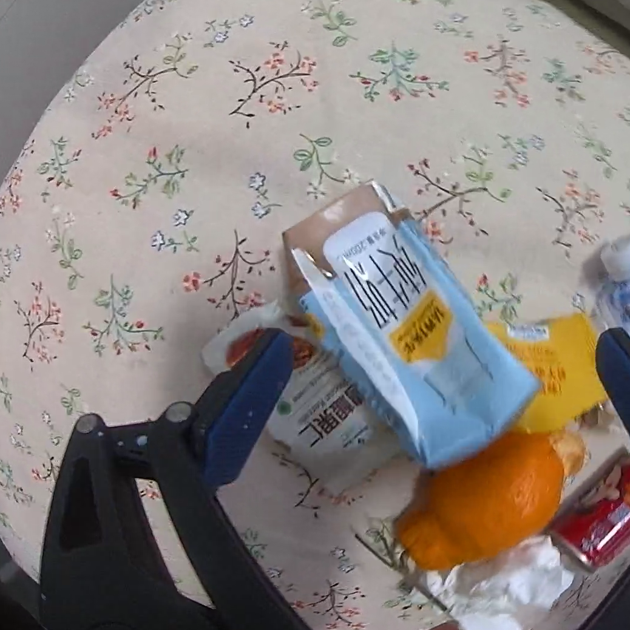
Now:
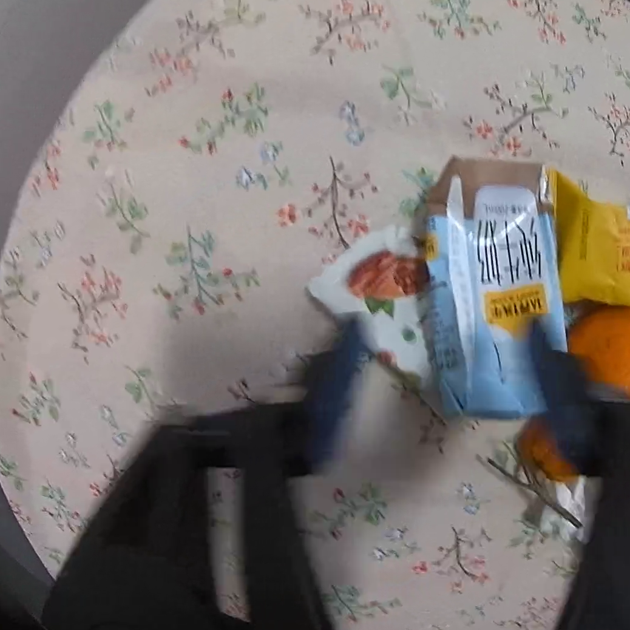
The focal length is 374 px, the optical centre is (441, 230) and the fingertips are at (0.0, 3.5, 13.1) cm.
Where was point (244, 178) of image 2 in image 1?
[158, 239]
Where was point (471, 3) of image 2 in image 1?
[419, 58]
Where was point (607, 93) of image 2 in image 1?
[567, 170]
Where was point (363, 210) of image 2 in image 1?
[259, 288]
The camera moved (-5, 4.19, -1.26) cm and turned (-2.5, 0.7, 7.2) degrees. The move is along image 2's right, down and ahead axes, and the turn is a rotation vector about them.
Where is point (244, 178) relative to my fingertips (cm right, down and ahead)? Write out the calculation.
Same point in image 1: (158, 239)
Lens distortion: too large to triangulate
Estimated depth ≈ 16.3 cm
Right of the camera ≈ -9.6 cm
Down from the camera ≈ -2.6 cm
Offset = (right, down, depth) − fingertips = (-9.6, -2.6, 16.3) − (0.0, 3.5, 13.1) = (-9.6, -6.1, 3.2) cm
Would closing now pinch that exact spot? no
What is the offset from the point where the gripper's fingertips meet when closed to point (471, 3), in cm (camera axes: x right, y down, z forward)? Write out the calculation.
Same point in image 1: (419, 58)
Lens distortion: too large to triangulate
Estimated depth ≈ 21.9 cm
Right of the camera ≈ 2.1 cm
Down from the camera ≈ -15.4 cm
Offset = (right, down, depth) − fingertips = (2.1, -15.4, 21.9) − (0.0, 3.5, 13.1) = (2.1, -18.9, 8.8) cm
Would closing now pinch that exact spot? no
